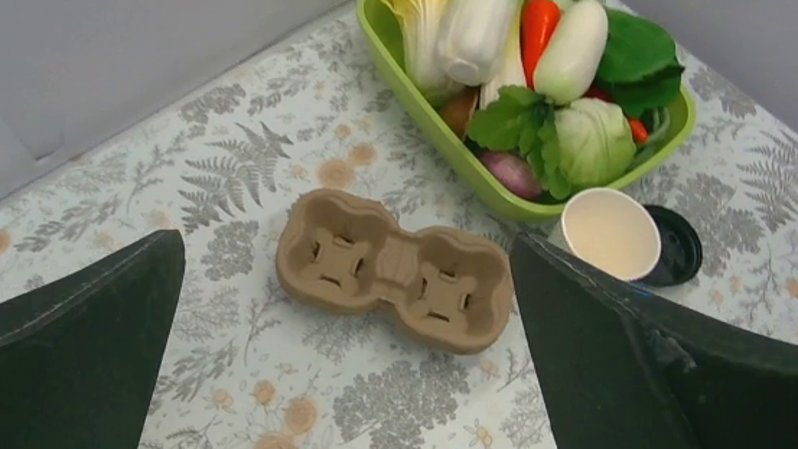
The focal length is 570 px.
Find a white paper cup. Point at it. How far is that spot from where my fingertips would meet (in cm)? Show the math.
Where the fingertips would meet: pixel (347, 245), depth ≈ 14.9 cm
White paper cup: pixel (605, 228), depth ≈ 52.9 cm
Forward = object depth − fingertip depth = 52.9 − 14.9 = 38.0 cm
Right of the fingertips ≈ 23.9 cm
Down from the fingertips ≈ 3.1 cm
Straight-line distance = √(forward² + right² + down²) = √(38.0² + 23.9² + 3.1²) = 45.0 cm
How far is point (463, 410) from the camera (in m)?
0.52
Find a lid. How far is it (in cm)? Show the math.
Location: (683, 251)
Edges: (668, 285), (675, 213)
Size in pixels = √((675 − 668)² + (285 − 213)²) = 72 px
Physical size ≈ 7.9 cm
Depth = focal length × physical size / size in pixels = 570 × 7.9 / 72 = 62.5 cm
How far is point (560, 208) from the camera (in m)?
0.54
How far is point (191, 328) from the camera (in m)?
0.54
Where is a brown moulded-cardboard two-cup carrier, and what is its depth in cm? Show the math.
Location: (349, 259)
Edges: (283, 233), (510, 309)
Size in pixels = √((510 − 283)² + (309 − 233)²) = 239 px
Physical size ≈ 21.4 cm
Depth = focal length × physical size / size in pixels = 570 × 21.4 / 239 = 51.0 cm
